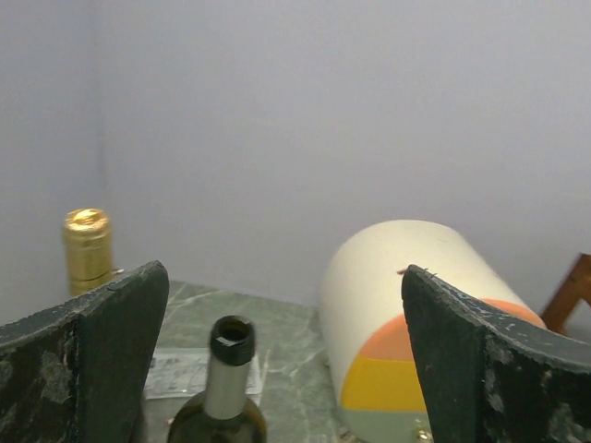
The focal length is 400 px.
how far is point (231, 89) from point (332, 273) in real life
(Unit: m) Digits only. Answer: 0.292
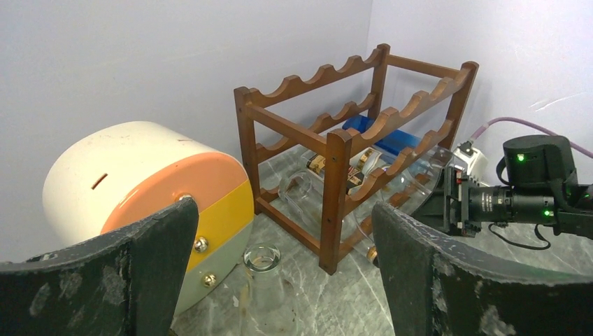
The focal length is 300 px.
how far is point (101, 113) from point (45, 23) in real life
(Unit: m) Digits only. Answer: 0.139
